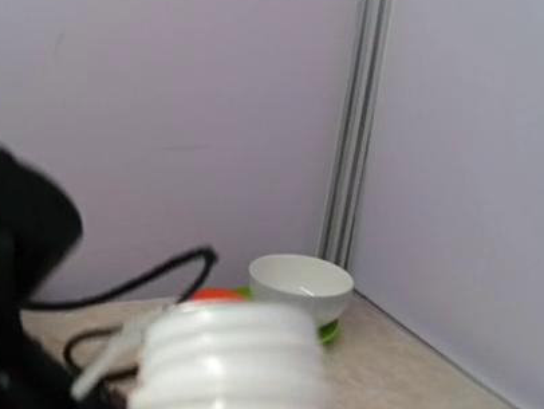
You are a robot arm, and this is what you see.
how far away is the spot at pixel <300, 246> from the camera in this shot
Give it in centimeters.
99
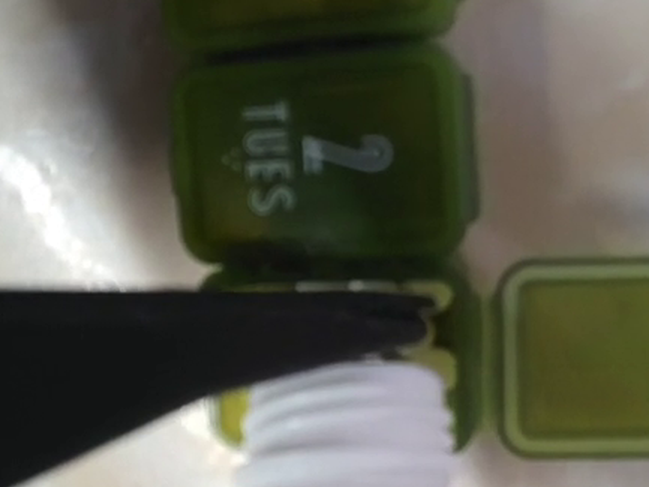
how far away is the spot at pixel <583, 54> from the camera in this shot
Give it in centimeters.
11
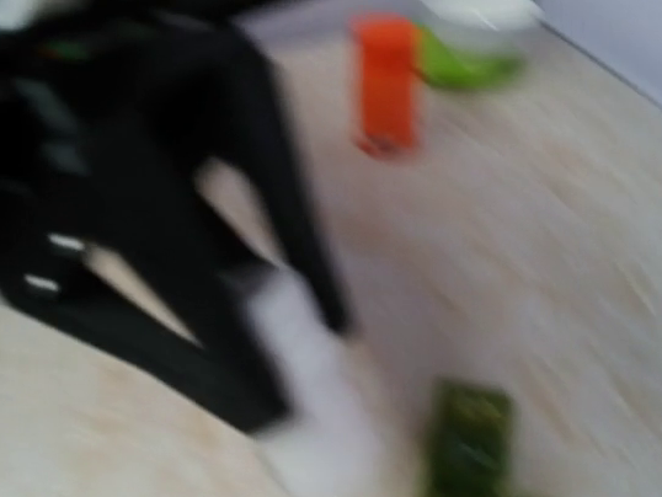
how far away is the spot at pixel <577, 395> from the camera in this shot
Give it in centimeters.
36
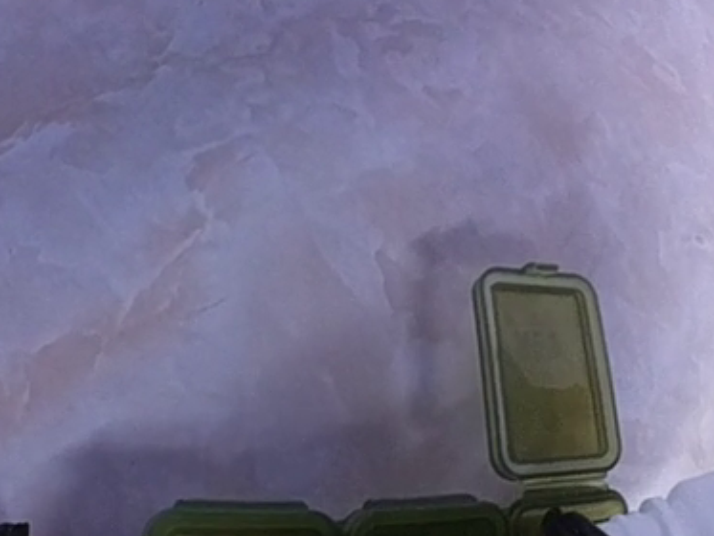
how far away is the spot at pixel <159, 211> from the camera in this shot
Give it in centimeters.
13
